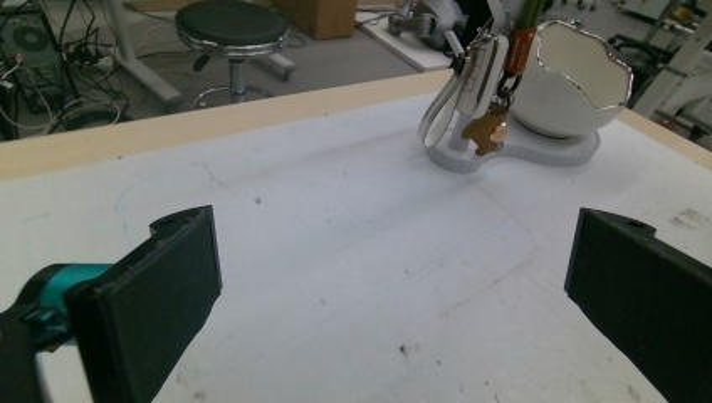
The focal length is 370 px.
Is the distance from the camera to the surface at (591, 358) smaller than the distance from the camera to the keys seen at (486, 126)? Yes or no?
yes
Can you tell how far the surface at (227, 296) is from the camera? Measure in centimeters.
22.7
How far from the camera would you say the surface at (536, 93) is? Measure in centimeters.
37.2
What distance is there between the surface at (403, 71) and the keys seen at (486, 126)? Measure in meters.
1.831
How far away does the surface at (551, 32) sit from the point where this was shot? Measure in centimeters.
38.9
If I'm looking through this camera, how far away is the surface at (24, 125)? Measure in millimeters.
1239
